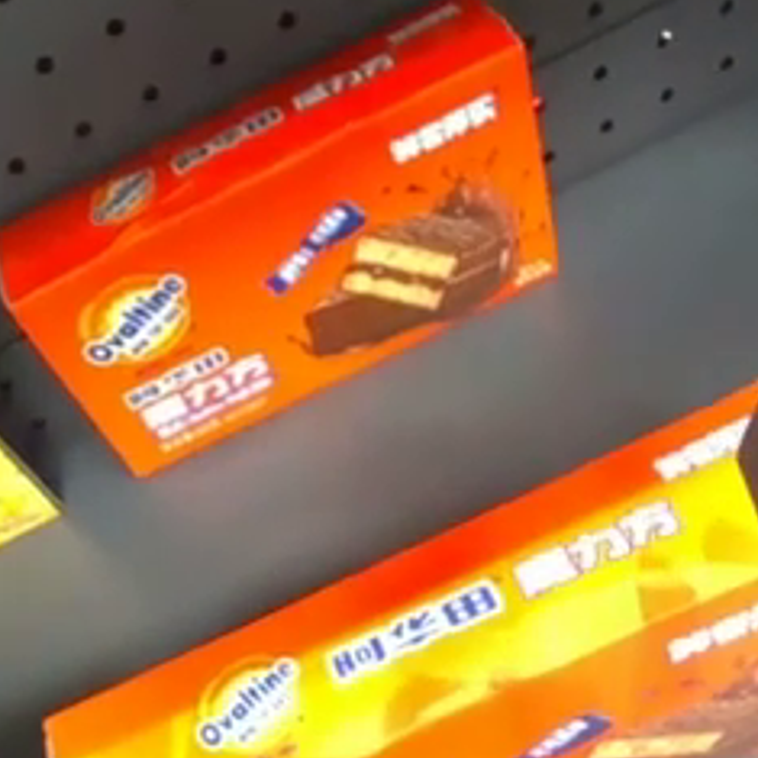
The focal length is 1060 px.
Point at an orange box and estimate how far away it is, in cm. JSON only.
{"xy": [317, 227], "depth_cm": 34.0}
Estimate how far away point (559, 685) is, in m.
0.207
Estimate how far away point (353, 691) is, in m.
0.209
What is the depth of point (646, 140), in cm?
40.5
